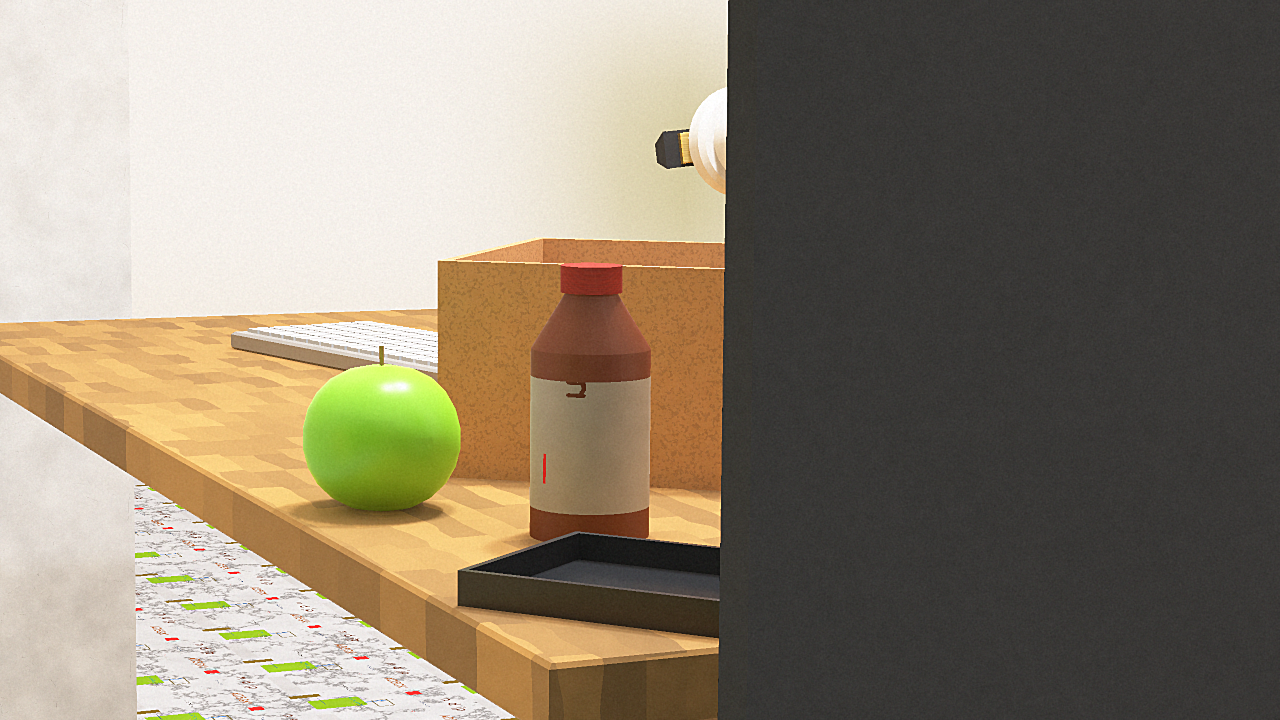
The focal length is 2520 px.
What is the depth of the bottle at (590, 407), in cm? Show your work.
Real size ≈ 12.8 cm
Edge pixels: (590, 263), (590, 532)
Apparent size = 532 - 263 = 269 px
Distance = focal length · real size / apparent size = 2520 · 12.8 / 269 = 119.9 cm
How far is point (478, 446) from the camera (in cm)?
139.1
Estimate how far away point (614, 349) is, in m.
1.195
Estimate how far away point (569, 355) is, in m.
1.193
